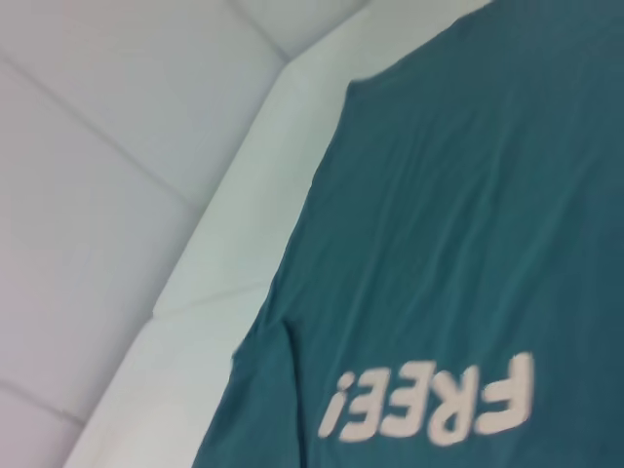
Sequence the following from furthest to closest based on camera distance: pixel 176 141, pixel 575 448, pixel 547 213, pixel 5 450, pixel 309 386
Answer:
pixel 176 141
pixel 5 450
pixel 309 386
pixel 547 213
pixel 575 448

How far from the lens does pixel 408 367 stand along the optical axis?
0.423 metres

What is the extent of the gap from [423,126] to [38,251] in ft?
1.927

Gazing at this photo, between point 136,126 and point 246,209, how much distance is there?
258 mm

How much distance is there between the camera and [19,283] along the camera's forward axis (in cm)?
84.4

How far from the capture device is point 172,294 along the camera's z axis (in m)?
0.898

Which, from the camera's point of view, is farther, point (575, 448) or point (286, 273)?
point (286, 273)

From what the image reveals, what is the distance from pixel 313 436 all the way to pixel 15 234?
1.959 feet

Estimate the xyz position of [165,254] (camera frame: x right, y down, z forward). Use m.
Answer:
(-0.253, 0.031, 0.986)

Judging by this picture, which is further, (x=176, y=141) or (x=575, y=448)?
(x=176, y=141)

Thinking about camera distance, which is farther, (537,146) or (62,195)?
(62,195)

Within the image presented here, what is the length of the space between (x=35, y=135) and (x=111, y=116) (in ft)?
0.400

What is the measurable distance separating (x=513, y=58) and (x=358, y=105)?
25.7cm

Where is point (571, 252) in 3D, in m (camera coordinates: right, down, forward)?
(0.159, 0.010, 0.373)

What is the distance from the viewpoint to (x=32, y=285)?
85.4 centimetres

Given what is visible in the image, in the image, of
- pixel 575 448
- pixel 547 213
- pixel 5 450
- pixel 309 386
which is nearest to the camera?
pixel 575 448

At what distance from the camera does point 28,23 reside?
880 millimetres

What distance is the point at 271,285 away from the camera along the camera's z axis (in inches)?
25.78

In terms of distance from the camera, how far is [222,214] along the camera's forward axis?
944 millimetres

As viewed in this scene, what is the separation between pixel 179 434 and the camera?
62.6 cm

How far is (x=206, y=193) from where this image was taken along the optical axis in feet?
3.440

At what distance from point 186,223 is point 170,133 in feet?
0.518

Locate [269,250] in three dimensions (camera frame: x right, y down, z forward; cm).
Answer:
(-5.9, 1.7, 72.6)
